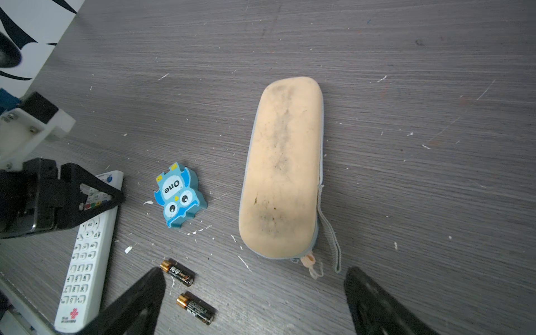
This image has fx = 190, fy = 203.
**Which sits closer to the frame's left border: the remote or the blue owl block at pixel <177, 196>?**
The remote.

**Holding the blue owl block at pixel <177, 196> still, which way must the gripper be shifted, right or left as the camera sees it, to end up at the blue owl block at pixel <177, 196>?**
Left.

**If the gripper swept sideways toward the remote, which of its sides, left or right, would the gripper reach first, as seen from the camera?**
Right.

